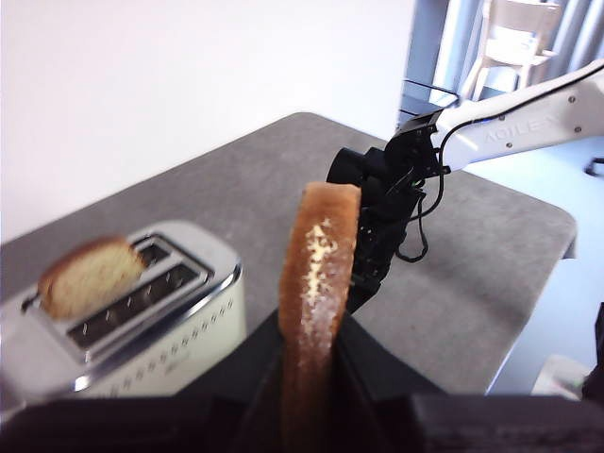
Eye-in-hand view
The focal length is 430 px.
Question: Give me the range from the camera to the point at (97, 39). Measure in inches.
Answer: Around 29.3 inches.

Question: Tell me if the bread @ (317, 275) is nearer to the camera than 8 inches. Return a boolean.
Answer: True

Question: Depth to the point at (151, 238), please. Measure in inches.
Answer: I'd say 20.9 inches.

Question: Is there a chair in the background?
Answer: Yes, at the top right

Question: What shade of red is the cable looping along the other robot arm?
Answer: Black

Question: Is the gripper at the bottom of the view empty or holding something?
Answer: Holding

